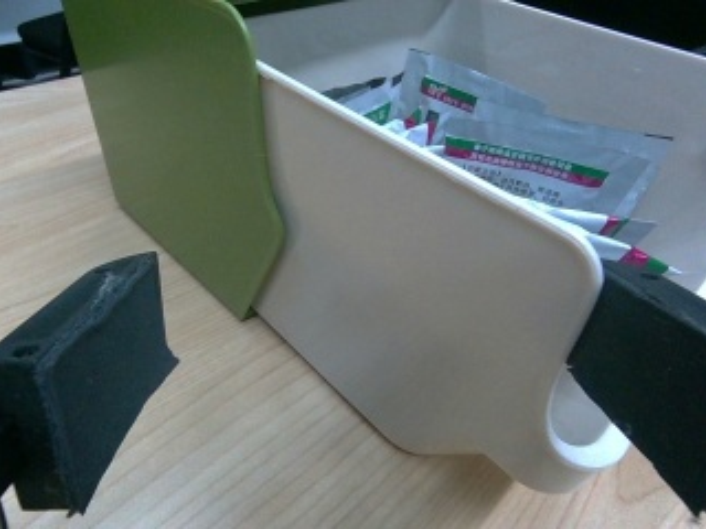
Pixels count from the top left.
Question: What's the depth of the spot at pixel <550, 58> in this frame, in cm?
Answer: 20.3 centimetres

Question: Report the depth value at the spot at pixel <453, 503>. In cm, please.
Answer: 16.1 centimetres

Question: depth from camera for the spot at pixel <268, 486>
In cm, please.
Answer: 15.9 centimetres

